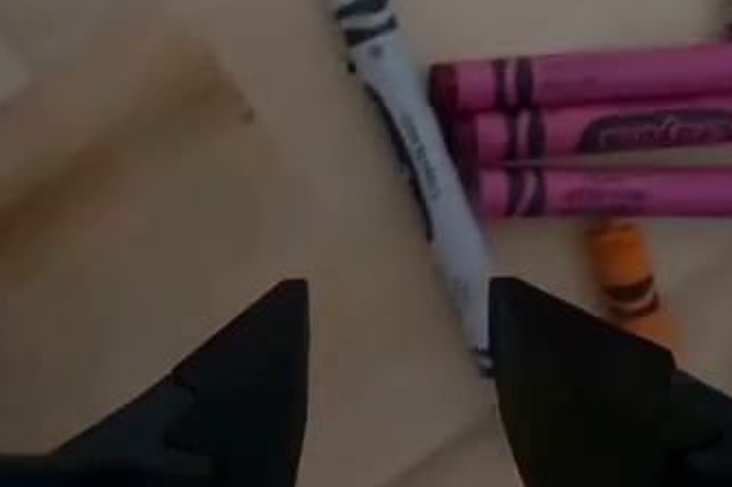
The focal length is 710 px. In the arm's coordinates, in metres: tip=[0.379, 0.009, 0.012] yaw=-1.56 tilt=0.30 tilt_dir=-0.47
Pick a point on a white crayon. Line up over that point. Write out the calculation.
White crayon: at (409, 132)
Spot straight below the gripper: (393, 297)
Offset right in the image ≈ 0.001 m
Offset up in the image ≈ 0.029 m
Image right, in the arm's axes = (cos(yaw), sin(yaw)) = (cos(-1.56), sin(-1.56)) = (0.011, -1.000)
Image up, in the arm's axes = (-sin(yaw), cos(yaw)) = (1.000, 0.011)
Move = offset right * image right + offset up * image up = 0.001 * (0.011, -1.000) + 0.029 * (1.000, 0.011) = (0.029, -0.001) m
Goal = tip + move = (0.379, 0.009) + (0.029, -0.001) = (0.408, 0.008) m
Length of the move = sqrt(0.029^2 + (-0.001)^2) = 0.029 m
Lined up before moving (within 0.02 m)? 0.029 >= 0.02, so no
